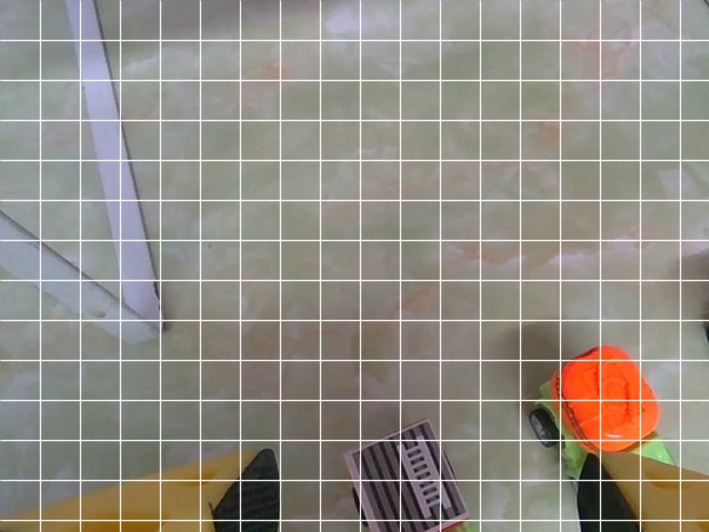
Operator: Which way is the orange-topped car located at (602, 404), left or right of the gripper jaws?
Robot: right
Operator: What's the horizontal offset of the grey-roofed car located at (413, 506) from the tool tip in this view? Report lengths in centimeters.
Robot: 0.5 left
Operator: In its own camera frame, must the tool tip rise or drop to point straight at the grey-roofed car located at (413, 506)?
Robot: down
